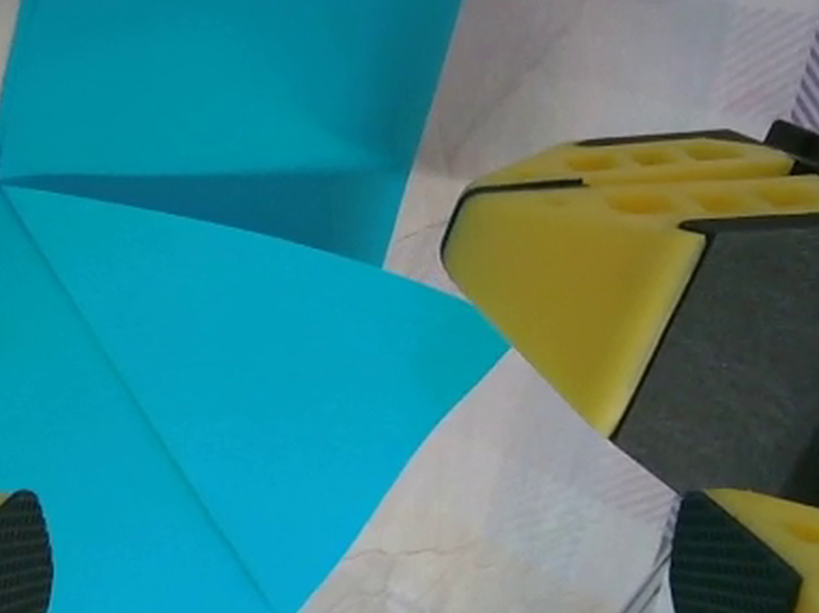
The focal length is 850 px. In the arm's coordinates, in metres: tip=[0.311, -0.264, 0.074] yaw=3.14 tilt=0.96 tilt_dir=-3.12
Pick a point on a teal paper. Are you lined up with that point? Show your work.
Teal paper: pixel (187, 359)
Where the gripper would land if lowered straight down: (44, 371)
Error right in the image: about 0.026 m
Error up in the image: about -0.013 m
Image right, in the arm's axes = (cos(yaw), sin(yaw)) = (cos(3.14), sin(3.14)) = (-1.000, 0.002)
Image up, in the arm's axes = (-sin(yaw), cos(yaw)) = (-0.002, -1.000)
Move = error right * image right + error up * image up = 0.026 * (-1.000, 0.002) + (-0.013) * (-0.002, -1.000) = (-0.026, 0.013) m
Goal = tip + move = (0.311, -0.264) + (-0.026, 0.013) = (0.285, -0.251) m
Length of the move = sqrt((-0.026)^2 + 0.013^2) = 0.029 m
Lined up (within 0.02 m)? 0.029 >= 0.02, so no
